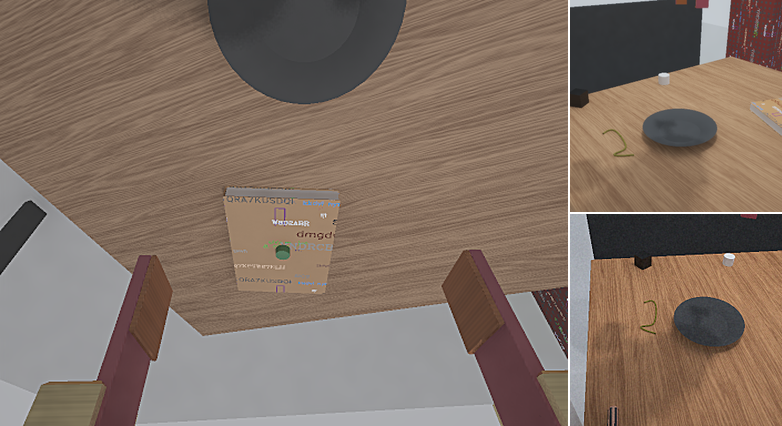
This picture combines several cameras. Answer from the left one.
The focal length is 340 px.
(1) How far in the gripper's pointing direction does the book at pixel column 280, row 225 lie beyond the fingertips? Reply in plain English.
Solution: The book at pixel column 280, row 225 is 241 mm ahead.
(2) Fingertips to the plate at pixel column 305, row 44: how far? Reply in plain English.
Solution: Something like 263 mm.
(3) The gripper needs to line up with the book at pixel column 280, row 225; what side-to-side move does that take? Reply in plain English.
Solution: 7 mm left, more or less.
